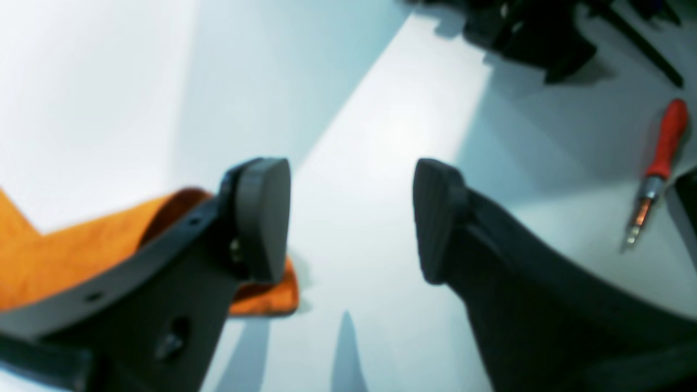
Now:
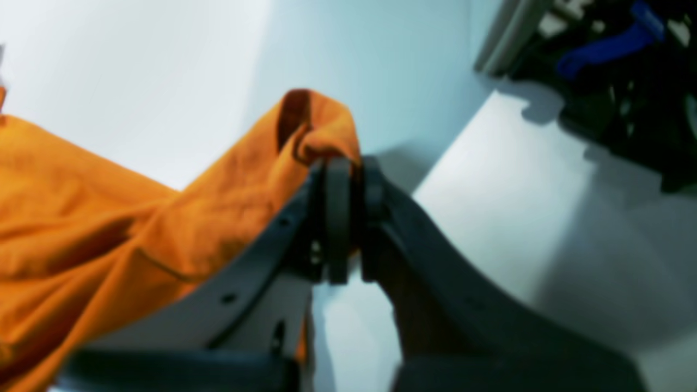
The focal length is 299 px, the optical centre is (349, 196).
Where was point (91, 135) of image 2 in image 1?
[37, 73]
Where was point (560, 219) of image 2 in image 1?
[465, 111]
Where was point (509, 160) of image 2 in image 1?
[422, 69]
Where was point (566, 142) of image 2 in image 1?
[468, 52]
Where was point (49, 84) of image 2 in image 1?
out of view
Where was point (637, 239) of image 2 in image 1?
[526, 122]
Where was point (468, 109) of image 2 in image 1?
[386, 30]
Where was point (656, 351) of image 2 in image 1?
[544, 203]
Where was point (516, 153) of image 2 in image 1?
[428, 63]
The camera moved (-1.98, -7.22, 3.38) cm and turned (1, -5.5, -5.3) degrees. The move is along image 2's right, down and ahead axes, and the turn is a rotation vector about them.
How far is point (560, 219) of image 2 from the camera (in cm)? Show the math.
In image 1: (465, 111)
Lens distortion: small
Corrected for the turn = (465, 111) rotated by (-1, 5.5, 5.3) degrees = (506, 126)
Parallax in y = 126 − 219 = -93 px
Pixels from centre = 126 − 196 = -70 px
Depth = (focal length × move down − pixels from centre × move ahead) ÷ parallax = (299 × (-7.22) − (-70) × 3.38) ÷ (-93) = (-2158.78 − (-236.6)) ÷ (-93) = -1922.18 ÷ (-93) = 20.7 cm
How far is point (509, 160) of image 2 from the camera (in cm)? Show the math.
In image 1: (422, 69)
Lens distortion: small
Corrected for the turn = (422, 69) rotated by (-1, 5.5, 5.3) degrees = (464, 80)
Parallax in y = 80 − 160 = -80 px
Pixels from centre = 80 − 196 = -116 px
Depth = (focal length × move down − pixels from centre × move ahead) ÷ parallax = (299 × (-7.22) − (-116) × 3.38) ÷ (-80) = (-2158.78 − (-392.08)) ÷ (-80) = -1766.7 ÷ (-80) = 22.1 cm
